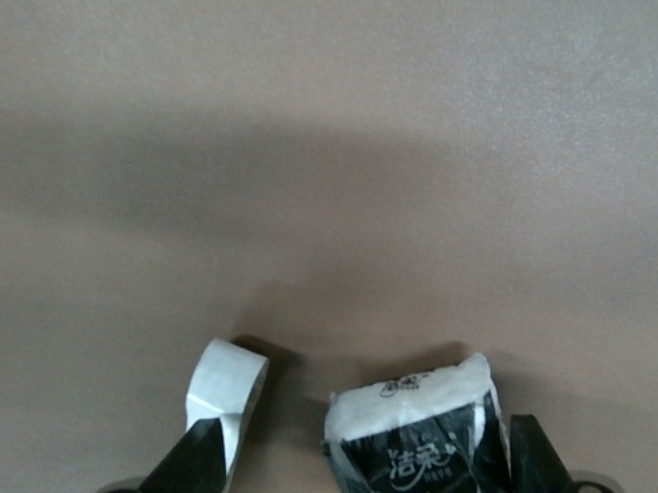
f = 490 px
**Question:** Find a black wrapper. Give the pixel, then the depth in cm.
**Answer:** (415,474), 13.6 cm

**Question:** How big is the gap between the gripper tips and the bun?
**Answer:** I can't spot any bun.

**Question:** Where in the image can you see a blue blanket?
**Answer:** I don't see any blue blanket in this image.

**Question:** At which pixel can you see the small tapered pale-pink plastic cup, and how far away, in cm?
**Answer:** This photo doesn't show any small tapered pale-pink plastic cup.

